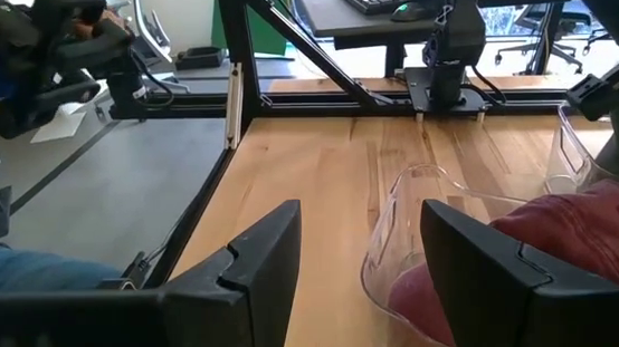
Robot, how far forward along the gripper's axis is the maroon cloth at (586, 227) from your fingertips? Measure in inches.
~5.0 in.
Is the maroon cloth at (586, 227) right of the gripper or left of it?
Right.
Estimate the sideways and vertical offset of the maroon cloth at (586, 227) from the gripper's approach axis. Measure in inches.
6.7 in right / 3.4 in down.
